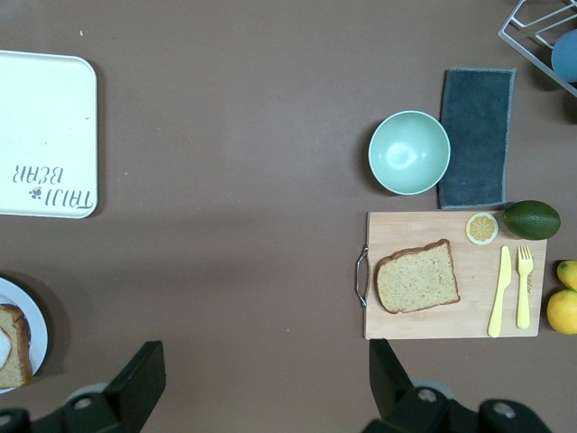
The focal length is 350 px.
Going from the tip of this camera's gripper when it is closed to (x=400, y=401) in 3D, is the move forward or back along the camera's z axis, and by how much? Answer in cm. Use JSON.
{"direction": "back", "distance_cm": 5.9}

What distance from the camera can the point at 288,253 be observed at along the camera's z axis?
24.52 inches

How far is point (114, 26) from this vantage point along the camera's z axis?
56.6 centimetres

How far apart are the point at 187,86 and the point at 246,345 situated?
18.40 inches

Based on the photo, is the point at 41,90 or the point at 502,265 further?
the point at 502,265

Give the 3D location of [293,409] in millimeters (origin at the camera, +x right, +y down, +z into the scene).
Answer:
(6, 364, 661)

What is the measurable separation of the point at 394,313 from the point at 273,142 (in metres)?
0.370

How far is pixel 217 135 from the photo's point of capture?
592 millimetres

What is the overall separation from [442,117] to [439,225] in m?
0.187

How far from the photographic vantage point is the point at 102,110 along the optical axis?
1.907 ft

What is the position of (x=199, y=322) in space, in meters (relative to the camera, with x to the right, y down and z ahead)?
(-0.165, 0.190, 0.633)

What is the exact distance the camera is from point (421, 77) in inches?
23.28

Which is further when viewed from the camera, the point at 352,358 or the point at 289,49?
the point at 352,358

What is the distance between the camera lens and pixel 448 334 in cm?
64.1

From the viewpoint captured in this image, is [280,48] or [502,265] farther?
[502,265]

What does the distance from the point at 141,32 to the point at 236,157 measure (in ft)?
0.834

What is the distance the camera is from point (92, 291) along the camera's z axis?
2.036 feet

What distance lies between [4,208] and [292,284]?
0.516m

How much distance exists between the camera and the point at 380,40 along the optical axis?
1.908ft

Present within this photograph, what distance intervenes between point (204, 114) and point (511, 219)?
542 mm

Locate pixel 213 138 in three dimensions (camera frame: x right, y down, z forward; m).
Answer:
(-0.131, -0.135, 0.593)

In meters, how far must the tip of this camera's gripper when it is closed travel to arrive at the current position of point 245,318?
0.493

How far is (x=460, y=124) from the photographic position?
59.9cm

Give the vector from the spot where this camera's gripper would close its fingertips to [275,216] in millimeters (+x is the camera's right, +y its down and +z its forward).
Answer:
(-16, -63, 450)

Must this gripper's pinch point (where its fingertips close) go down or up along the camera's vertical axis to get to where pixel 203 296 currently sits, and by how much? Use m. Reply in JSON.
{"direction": "down", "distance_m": 0.082}
